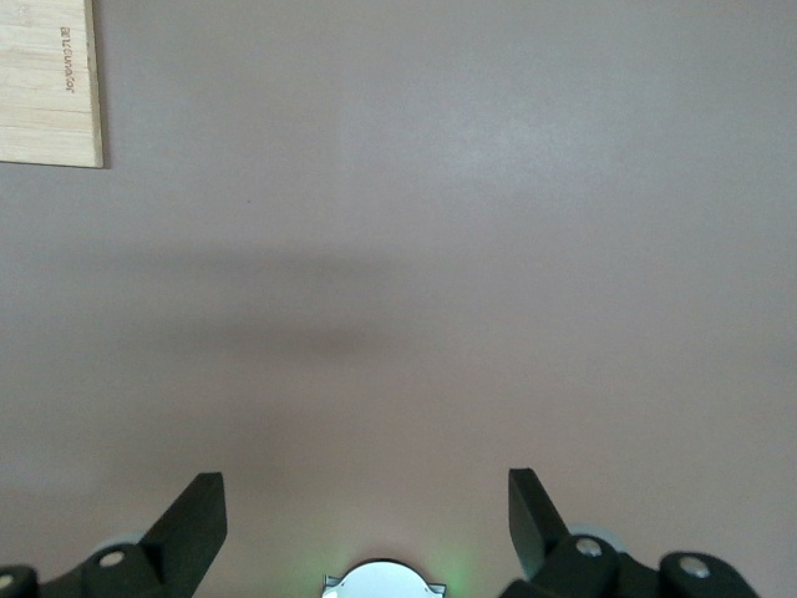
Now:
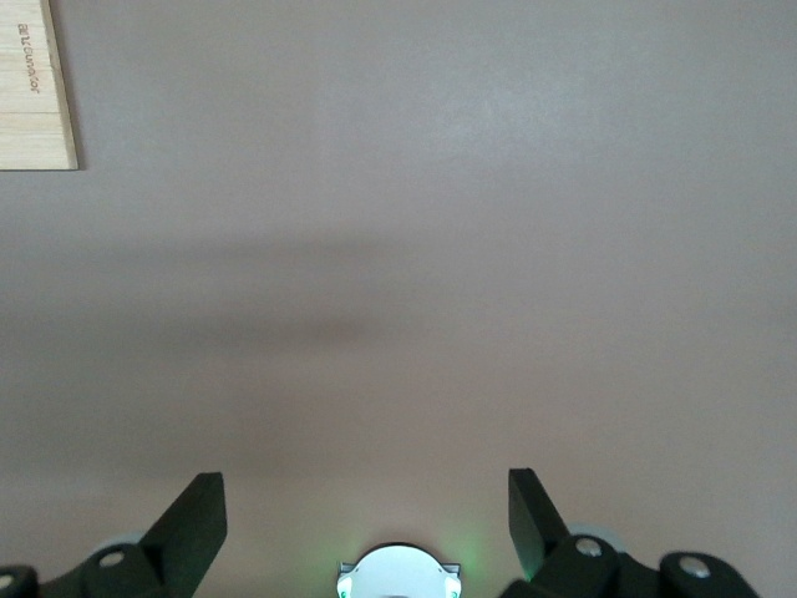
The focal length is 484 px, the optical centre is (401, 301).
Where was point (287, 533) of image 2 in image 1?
[275, 543]
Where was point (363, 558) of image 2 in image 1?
[349, 573]
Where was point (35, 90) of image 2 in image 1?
[70, 89]
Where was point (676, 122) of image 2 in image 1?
[682, 164]
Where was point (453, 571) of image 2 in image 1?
[439, 591]
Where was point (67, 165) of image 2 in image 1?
[93, 163]
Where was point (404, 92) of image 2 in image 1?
[424, 117]
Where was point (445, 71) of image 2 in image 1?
[465, 100]
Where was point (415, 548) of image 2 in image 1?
[402, 566]
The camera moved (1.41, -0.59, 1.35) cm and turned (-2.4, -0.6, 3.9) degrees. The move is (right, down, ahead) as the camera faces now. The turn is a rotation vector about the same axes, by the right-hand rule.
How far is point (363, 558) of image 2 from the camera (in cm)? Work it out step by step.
Match in image 1: (349, 573)
Lens distortion: small
With the camera's turn undone = (349, 573) rotated by (2.4, 0.6, -3.9) degrees = (373, 549)
Parallax in x = 373 − 363 = 10 px
Pixels from centre = 373 − 401 = -28 px
Depth = (focal length × move right − pixels from centre × move ahead) / parallax = (484 × 1.41 − (-28) × 1.35) / 10 = (682.44 − (-37.8)) / 10 = 720.24 / 10 = 72.0 cm
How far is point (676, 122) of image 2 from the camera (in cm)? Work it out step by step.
Match in image 1: (682, 164)
Lens distortion: small
With the camera's turn undone = (682, 164) rotated by (2.4, 0.6, -3.9) degrees = (682, 121)
Parallax in x = 682 − 676 = 6 px, too small to triangulate
Depth by eye ≈ 55.0 cm
